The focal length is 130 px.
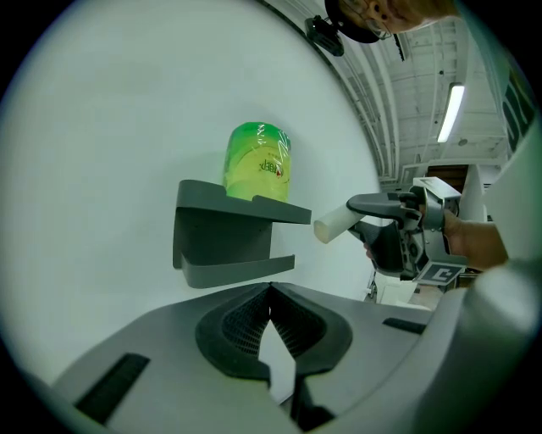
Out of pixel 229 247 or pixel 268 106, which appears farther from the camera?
pixel 268 106

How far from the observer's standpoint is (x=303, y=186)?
0.328 metres

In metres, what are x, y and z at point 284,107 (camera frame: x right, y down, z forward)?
(0.035, -0.296, 0.278)

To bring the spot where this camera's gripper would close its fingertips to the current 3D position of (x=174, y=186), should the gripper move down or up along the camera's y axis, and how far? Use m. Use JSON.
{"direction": "up", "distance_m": 0.094}

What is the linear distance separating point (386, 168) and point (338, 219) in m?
3.338

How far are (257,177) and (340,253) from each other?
21.72 inches

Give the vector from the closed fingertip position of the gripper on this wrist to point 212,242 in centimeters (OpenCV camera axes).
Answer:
(-9.5, -1.7, 6.7)

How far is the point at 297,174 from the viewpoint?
0.311 meters

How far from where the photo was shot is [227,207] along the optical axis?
98 mm

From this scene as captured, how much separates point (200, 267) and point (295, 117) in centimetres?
41.2

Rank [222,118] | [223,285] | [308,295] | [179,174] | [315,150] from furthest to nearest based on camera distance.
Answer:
[315,150], [222,118], [179,174], [223,285], [308,295]

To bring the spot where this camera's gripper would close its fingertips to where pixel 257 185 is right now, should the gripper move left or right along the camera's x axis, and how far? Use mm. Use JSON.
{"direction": "left", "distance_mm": 23}

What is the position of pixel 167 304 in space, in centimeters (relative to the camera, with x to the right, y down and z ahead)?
(-14.8, 12.4, 13.0)

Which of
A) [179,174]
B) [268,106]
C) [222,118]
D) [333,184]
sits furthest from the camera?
[333,184]

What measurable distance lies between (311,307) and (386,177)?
12.306ft

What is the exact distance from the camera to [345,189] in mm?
563

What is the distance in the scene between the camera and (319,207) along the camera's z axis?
384 millimetres

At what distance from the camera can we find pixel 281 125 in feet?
0.891

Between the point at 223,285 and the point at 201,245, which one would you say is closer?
the point at 223,285

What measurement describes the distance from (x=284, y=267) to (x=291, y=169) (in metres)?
0.230

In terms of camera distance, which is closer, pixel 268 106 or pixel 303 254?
pixel 268 106

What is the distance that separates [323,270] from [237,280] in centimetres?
39.5

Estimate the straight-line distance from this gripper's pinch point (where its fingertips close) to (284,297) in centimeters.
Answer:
3.0

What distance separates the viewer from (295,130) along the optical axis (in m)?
0.307

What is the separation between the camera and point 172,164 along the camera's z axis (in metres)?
0.138

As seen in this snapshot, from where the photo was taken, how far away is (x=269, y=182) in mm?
135

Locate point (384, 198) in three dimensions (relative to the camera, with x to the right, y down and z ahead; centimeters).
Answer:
(16.4, -2.7, 14.8)
